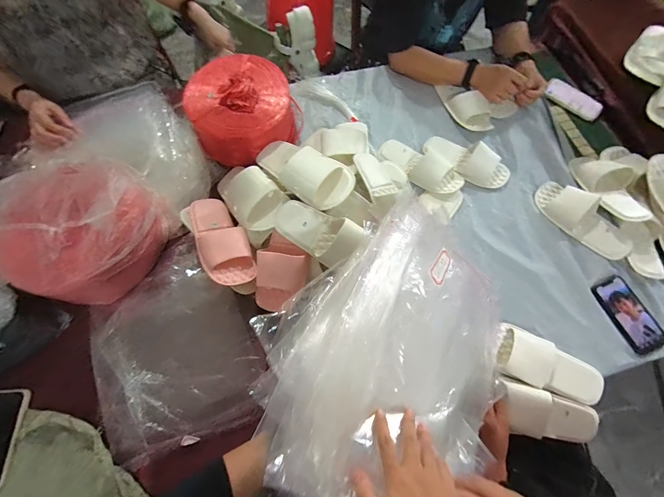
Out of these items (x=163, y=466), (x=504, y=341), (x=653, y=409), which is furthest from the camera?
(x=653, y=409)

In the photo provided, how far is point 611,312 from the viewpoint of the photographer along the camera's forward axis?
633mm

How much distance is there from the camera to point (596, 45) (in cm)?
82.5

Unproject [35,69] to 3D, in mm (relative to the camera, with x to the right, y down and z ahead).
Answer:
(-774, -469, 780)

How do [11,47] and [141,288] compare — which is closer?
[141,288]

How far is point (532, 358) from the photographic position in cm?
58.2

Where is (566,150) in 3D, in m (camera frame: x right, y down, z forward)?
(0.618, -0.258, 0.786)

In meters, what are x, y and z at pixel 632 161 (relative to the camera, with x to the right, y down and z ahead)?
(0.723, -0.209, 0.718)

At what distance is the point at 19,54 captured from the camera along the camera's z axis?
0.724 m

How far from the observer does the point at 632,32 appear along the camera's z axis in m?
0.809

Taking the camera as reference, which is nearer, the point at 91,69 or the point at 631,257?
the point at 631,257

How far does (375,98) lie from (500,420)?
32.60 inches

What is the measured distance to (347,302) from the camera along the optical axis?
0.398m

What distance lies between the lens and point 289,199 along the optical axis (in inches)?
24.56

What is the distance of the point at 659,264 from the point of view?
644 mm

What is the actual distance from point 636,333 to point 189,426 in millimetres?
913

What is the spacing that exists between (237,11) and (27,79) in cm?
68.3

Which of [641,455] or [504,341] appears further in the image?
[641,455]

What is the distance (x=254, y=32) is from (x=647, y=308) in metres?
1.283

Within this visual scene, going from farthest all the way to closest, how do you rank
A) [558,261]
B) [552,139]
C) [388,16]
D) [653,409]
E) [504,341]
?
[653,409] > [388,16] > [552,139] > [558,261] > [504,341]

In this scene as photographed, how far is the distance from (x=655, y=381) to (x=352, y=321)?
54.86 inches

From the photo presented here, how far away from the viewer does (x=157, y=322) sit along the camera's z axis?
621 mm

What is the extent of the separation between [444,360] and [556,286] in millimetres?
426
